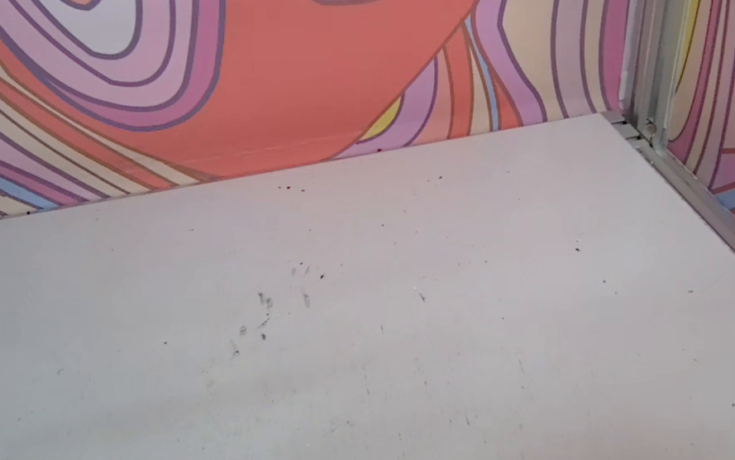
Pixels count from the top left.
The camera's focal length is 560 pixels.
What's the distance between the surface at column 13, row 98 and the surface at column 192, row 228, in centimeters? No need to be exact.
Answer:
18 centimeters
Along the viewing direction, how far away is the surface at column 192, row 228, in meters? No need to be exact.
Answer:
0.45 meters
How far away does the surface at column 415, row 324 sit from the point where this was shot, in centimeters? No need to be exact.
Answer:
33 centimeters
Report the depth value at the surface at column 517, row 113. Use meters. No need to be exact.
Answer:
0.53 meters
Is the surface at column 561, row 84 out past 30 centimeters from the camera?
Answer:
Yes
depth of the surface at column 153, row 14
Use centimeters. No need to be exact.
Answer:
47 centimeters
